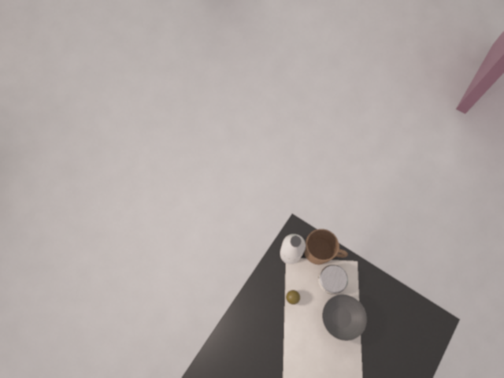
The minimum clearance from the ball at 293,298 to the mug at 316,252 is 3.9 in.
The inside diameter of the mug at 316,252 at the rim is 3.5 in.
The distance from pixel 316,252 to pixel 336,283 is 4.4 in.
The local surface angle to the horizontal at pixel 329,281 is 0 deg.
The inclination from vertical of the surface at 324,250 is 90 deg.
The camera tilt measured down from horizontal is 69 deg.
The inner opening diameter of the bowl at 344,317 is 4.9 in.
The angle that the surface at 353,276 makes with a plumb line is 89 deg.
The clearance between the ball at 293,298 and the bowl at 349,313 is 2.7 in.
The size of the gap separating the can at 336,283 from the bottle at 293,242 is 2.9 in.
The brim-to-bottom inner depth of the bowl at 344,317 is 1.3 in.
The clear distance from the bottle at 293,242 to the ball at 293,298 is 3.1 in.
